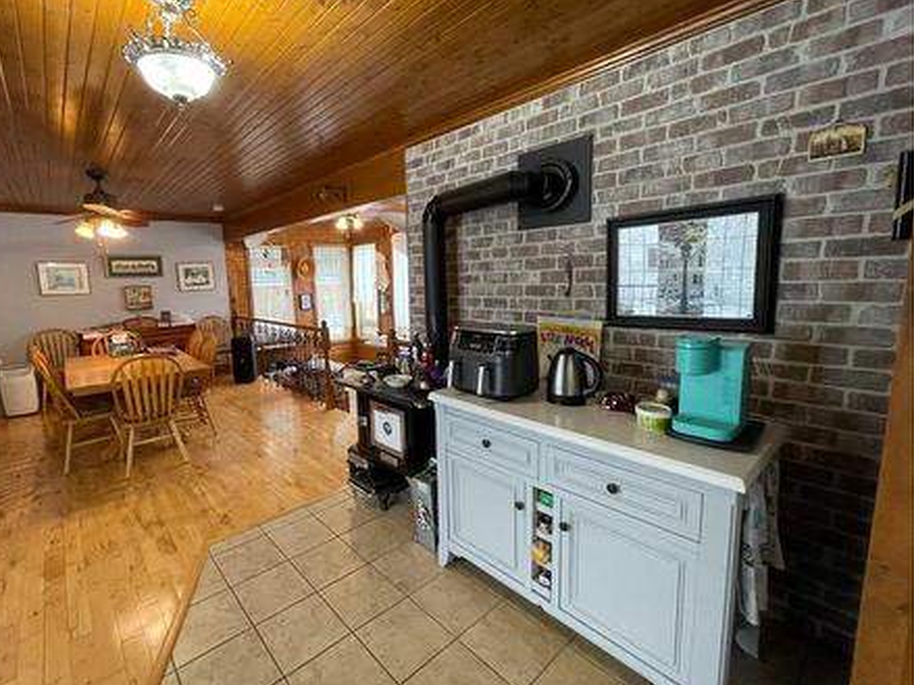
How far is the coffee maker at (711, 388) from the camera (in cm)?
131.9
